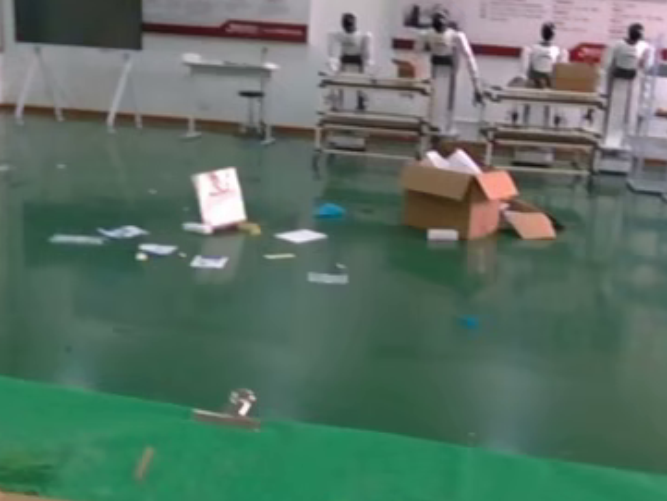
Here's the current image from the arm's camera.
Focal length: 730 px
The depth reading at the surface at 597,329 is 3.3 m.
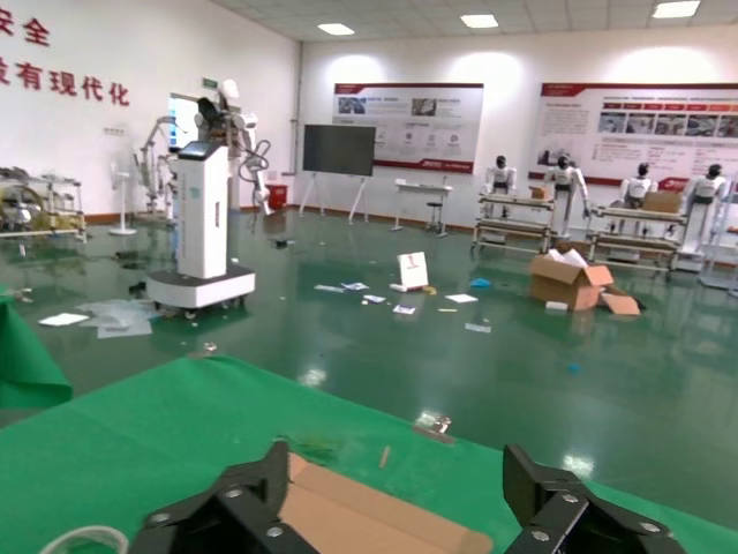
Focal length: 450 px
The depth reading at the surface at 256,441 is 0.7 m.
